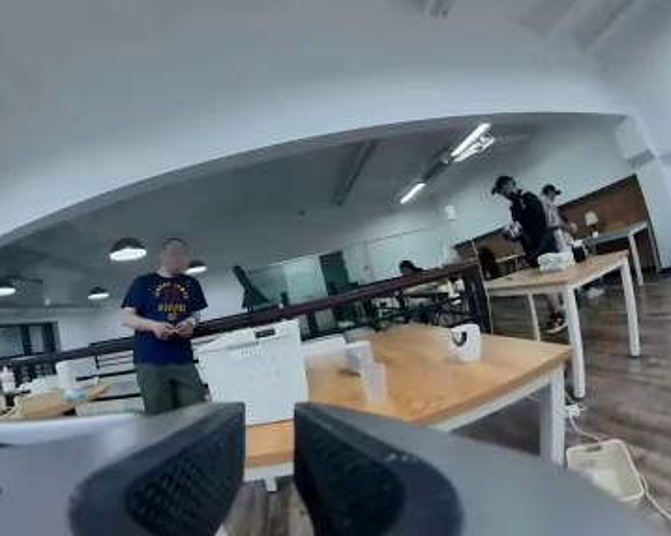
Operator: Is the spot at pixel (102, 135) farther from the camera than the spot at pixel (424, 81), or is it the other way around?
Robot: It's the spot at pixel (424, 81).
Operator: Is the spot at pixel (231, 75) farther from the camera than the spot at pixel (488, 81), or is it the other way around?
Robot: It's the spot at pixel (488, 81).
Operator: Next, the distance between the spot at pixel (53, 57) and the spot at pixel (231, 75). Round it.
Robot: I'd say 2.0 m.
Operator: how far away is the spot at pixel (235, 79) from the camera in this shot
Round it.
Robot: Estimated at 1.9 m.
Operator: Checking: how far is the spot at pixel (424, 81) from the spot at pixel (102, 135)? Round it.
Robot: Looks like 2.8 m.
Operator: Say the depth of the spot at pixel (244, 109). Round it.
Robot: That's 1.9 m.
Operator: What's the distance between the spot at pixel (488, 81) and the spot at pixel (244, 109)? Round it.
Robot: About 2.3 m, straight-line.
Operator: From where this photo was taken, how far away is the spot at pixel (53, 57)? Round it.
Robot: Close to 1.5 m.
